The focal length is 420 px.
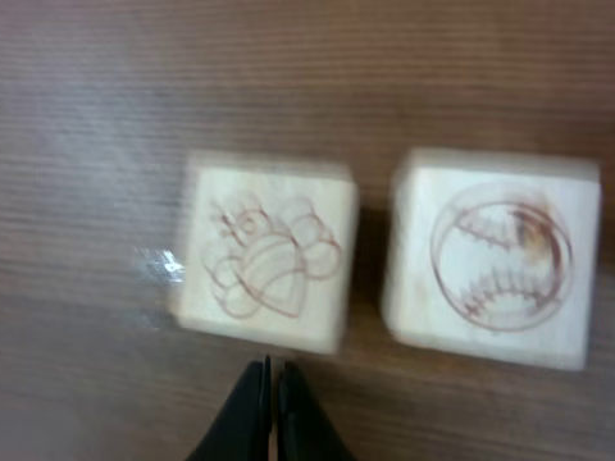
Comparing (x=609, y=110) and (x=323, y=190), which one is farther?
(x=609, y=110)

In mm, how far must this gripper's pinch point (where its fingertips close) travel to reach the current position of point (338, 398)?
17

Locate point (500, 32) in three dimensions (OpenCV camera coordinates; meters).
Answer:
(0.045, -0.047, 0.102)

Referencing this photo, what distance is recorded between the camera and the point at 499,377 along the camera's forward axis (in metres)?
0.10

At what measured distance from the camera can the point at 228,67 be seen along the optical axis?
10.9cm

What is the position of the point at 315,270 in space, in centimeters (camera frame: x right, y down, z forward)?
(0.1, 0.7, 7.3)

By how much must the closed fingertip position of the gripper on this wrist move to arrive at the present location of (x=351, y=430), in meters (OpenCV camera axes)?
(0.018, 0.013, 0.005)

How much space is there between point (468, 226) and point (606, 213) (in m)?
0.05

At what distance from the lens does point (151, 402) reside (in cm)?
10.6

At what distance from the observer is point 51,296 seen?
11.2 centimetres

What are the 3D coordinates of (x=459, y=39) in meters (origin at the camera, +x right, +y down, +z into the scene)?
(0.036, -0.046, 0.103)

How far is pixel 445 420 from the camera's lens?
9.7 cm

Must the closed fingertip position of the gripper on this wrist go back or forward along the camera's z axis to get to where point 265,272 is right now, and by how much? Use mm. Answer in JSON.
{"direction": "back", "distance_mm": 21}

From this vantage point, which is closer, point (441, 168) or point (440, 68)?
point (441, 168)

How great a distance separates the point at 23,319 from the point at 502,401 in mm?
126

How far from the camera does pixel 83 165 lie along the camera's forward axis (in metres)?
0.11

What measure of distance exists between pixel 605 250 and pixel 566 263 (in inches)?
1.50

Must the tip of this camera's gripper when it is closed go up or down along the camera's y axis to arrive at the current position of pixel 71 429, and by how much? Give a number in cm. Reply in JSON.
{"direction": "down", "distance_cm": 2.0}

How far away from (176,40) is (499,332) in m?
0.10

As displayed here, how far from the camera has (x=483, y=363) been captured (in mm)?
97

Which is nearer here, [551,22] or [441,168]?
[441,168]

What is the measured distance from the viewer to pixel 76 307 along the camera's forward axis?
0.362ft

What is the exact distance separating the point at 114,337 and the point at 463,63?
113 mm

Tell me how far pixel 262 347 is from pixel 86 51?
9.8 centimetres

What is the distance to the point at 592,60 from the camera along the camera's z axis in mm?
99
